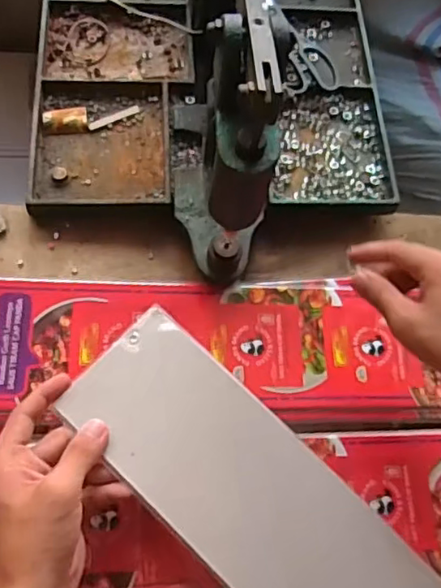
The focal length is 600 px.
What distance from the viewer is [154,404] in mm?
464

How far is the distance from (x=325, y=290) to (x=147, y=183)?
0.201 meters

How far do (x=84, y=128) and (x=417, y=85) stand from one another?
89.4 centimetres

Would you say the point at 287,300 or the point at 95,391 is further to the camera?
the point at 287,300

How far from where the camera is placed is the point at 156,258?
0.574 meters

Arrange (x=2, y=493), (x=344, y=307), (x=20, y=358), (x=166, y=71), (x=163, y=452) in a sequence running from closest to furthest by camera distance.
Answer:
(x=2, y=493)
(x=163, y=452)
(x=20, y=358)
(x=344, y=307)
(x=166, y=71)

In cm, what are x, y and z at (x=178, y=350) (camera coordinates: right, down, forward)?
(-3.3, 4.4, 48.3)

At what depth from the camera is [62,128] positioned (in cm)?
59.2

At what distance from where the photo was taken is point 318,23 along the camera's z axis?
681mm

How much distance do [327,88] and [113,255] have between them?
0.932 feet

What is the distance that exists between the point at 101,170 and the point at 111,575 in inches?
13.84

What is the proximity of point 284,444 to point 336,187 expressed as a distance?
0.874 feet

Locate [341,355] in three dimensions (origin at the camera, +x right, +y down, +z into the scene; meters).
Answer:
(0.109, 0.055, 0.545)

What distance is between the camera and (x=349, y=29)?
68.1 centimetres

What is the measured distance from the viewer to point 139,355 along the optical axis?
1.563 feet

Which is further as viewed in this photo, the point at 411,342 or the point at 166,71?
the point at 166,71

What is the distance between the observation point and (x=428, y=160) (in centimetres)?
126.4

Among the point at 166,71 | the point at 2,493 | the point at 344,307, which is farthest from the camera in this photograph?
the point at 166,71

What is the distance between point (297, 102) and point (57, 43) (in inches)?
10.45

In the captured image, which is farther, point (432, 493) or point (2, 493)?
point (432, 493)

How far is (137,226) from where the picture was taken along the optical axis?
0.587 m

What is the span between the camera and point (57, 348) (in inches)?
20.23

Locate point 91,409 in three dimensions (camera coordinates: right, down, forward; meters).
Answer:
(-0.096, 0.085, 0.455)
